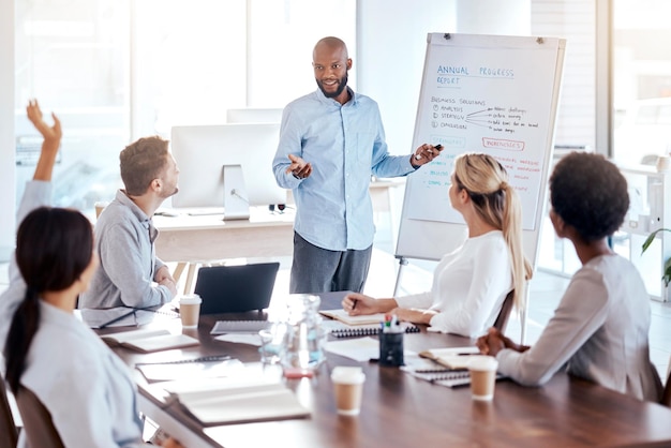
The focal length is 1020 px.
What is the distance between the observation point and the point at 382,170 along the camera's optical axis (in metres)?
4.62

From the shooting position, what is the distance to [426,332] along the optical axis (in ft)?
9.78

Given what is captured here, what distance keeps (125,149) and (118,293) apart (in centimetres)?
54

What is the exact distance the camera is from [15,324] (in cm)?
201

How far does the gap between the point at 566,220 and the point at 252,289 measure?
120cm

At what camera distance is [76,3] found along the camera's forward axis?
8.84 meters

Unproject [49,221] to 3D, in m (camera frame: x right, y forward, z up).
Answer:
(-0.56, 2.00, 0.01)

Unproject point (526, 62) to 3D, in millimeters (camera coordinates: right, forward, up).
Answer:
(907, 4828, 765)

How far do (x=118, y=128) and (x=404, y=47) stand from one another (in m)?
2.71

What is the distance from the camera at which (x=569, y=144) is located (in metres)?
8.29

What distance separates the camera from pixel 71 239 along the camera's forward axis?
2008 mm

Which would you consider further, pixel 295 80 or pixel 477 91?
pixel 295 80

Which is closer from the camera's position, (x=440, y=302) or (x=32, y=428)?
(x=32, y=428)

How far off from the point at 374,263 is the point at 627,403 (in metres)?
6.53

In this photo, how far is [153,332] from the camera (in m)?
2.97

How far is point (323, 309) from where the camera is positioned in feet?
11.0

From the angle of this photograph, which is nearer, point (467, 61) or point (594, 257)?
point (594, 257)

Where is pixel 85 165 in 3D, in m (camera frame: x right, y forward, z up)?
(-2.24, 9.11, 0.52)

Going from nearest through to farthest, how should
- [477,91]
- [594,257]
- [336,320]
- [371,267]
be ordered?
[594,257] < [336,320] < [477,91] < [371,267]

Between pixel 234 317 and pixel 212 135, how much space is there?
1956mm

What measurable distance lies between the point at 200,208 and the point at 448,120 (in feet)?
5.10

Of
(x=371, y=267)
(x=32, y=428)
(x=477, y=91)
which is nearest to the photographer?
(x=32, y=428)

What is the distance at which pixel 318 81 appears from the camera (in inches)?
170
